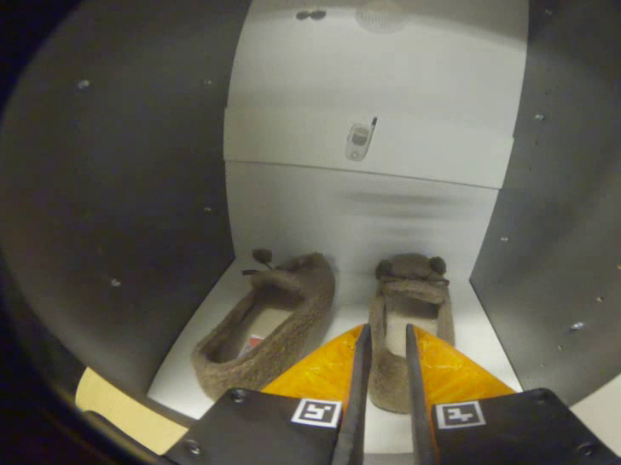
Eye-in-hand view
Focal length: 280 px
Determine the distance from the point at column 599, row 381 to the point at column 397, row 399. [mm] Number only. 147
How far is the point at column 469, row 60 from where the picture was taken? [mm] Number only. 220
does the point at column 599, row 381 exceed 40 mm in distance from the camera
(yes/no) yes
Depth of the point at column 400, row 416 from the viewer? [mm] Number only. 172
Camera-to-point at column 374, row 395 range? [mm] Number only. 179
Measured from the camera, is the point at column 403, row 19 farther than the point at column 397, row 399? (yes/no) yes
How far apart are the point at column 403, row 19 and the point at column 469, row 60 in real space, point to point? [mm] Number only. 98
